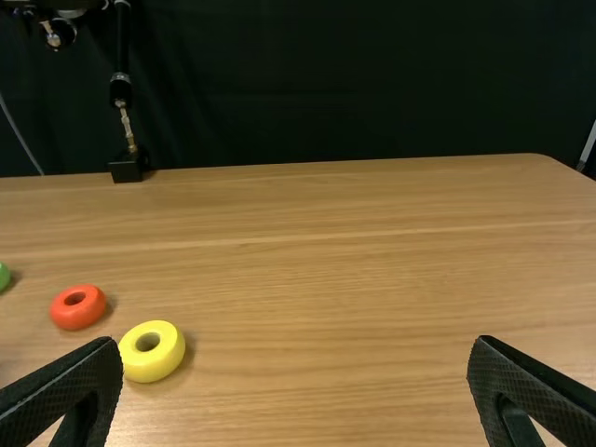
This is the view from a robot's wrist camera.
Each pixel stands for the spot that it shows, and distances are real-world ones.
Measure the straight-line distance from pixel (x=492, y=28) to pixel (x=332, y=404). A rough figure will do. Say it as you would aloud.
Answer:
Sixty-nine centimetres.
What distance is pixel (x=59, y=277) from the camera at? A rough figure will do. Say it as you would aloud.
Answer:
Thirty-seven centimetres.
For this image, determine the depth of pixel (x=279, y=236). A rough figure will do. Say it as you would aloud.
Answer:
Forty-three centimetres.
